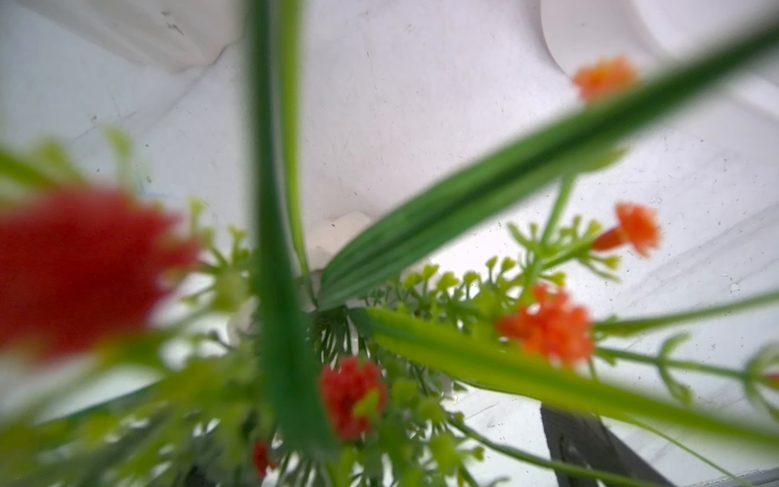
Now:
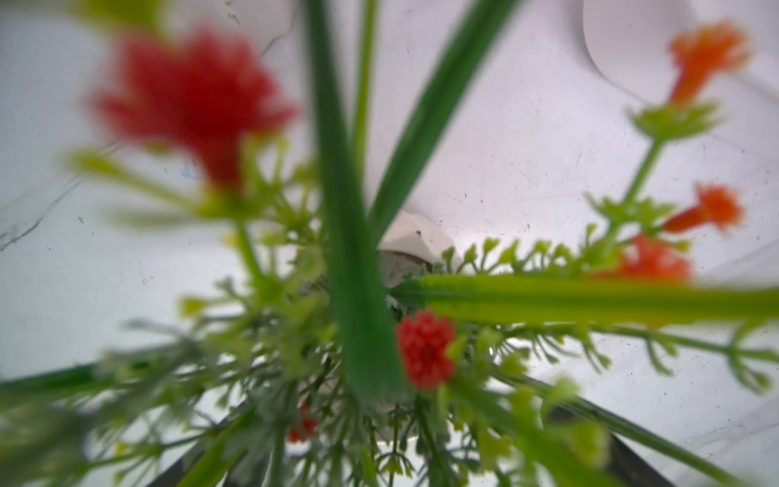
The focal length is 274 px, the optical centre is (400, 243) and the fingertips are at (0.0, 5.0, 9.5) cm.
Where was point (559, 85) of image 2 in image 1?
[522, 83]
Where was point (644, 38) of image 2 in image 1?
[597, 37]
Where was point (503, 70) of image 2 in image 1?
[466, 70]
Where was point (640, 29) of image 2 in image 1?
[593, 26]
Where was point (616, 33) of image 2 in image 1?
[572, 32]
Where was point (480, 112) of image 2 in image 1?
[445, 113]
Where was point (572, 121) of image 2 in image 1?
[537, 119]
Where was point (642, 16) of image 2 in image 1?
[592, 15]
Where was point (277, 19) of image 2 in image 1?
[222, 28]
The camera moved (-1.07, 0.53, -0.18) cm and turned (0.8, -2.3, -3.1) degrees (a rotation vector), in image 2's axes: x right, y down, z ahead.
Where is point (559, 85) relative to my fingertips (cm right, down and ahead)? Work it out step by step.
In image 1: (522, 83)
Lens distortion: small
With the camera's turn undone = (522, 83) rotated by (-0.8, 2.3, 3.1) degrees = (543, 92)
Shift in x = 543 - 559 = -16 px
Pixels from centre = 543 - 400 = 143 px
Depth = (focal length * move right - pixels from centre * move ahead) / shift = (274 * (-1.07) - 143 * (-0.18)) / (-16) = (-293.18 - (-25.74)) / (-16) = -267.44 / (-16) = 16.7 cm
Right of the camera ≈ 9.7 cm
Down from the camera ≈ -9.1 cm
Offset = (right, down, depth) - fingertips = (9.7, -9.1, 16.7) - (0.0, 5.0, 9.5) = (9.7, -14.1, 7.2) cm
Is that point where the fingertips would close? no
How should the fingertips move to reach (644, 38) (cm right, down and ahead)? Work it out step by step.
In image 1: (597, 37)
Lens distortion: small
With the camera's turn undone = (597, 37) rotated by (-0.8, 2.3, 3.1) degrees = (623, 48)
Shift in x = 623 - 644 = -21 px
Pixels from centre = 623 - 400 = 223 px
Depth = (focal length * move right - pixels from centre * move ahead) / shift = (274 * (-1.07) - 223 * (-0.18)) / (-21) = (-293.18 - (-40.14)) / (-21) = -253.04 / (-21) = 12.0 cm
Right of the camera ≈ 10.7 cm
Down from the camera ≈ -8.5 cm
Offset = (right, down, depth) - fingertips = (10.7, -8.5, 12.0) - (0.0, 5.0, 9.5) = (10.7, -13.5, 2.5) cm
Is that point where the fingertips would close? no
